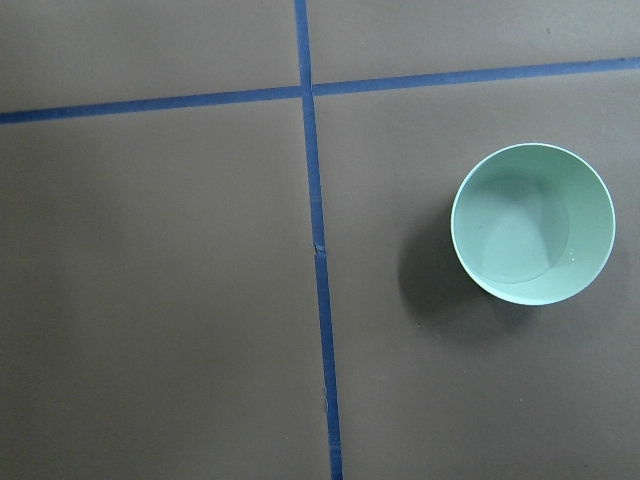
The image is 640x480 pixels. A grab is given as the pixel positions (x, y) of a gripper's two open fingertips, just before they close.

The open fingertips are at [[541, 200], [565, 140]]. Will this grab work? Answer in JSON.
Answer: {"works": true}

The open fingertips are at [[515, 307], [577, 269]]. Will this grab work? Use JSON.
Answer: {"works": false, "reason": "finger_hits_object"}

